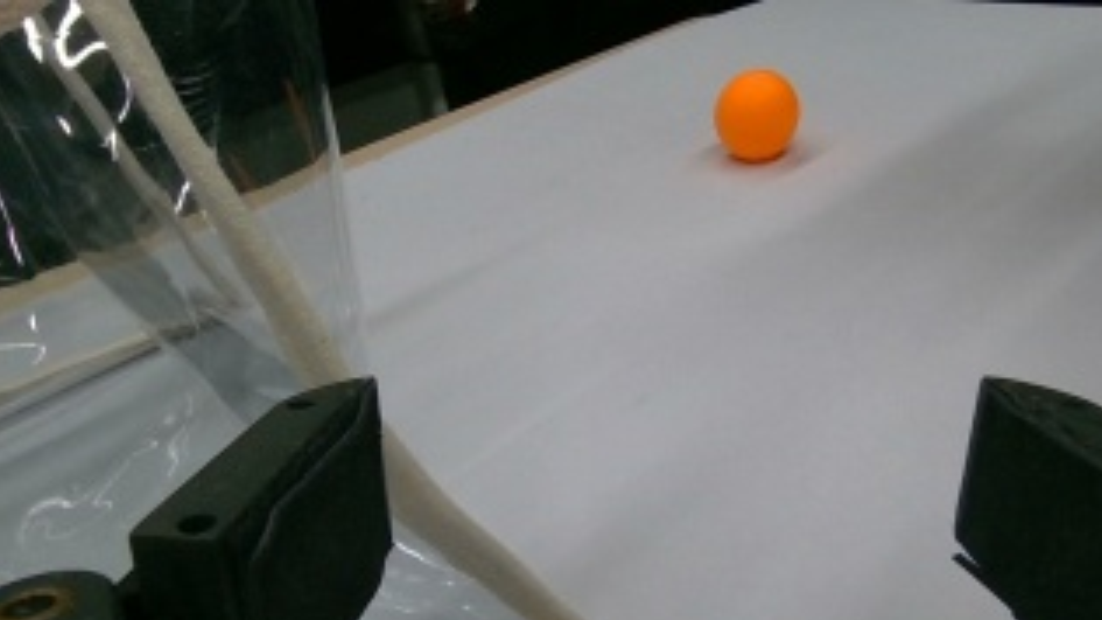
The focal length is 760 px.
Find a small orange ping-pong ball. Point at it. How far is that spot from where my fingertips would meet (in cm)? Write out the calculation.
Where the fingertips would meet: pixel (690, 434), depth ≈ 11.2 cm
Small orange ping-pong ball: pixel (753, 103), depth ≈ 34.7 cm
Ahead = object depth - fingertip depth = 34.7 - 11.2 = 23.5 cm
Right of the fingertips ≈ 5.0 cm
Down from the fingertips ≈ -14.7 cm
Distance = √(ahead² + right² + down²) = √(23.5² + 5.0² + (-14.7)²) = 28.2 cm
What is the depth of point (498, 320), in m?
0.288
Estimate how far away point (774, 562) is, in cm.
18.4
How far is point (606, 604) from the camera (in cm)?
18.1
